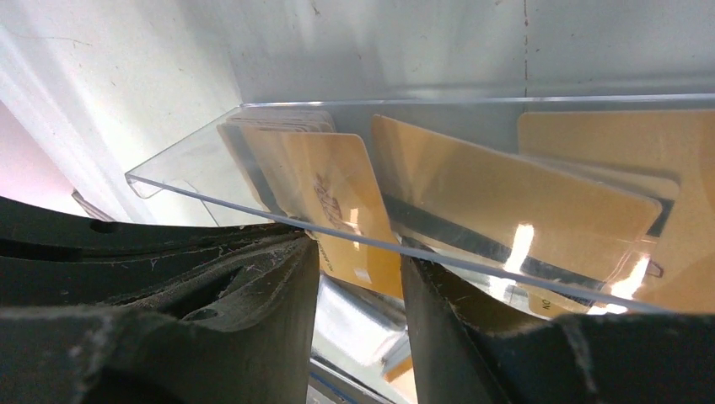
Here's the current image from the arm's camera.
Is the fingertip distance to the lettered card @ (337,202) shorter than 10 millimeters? No
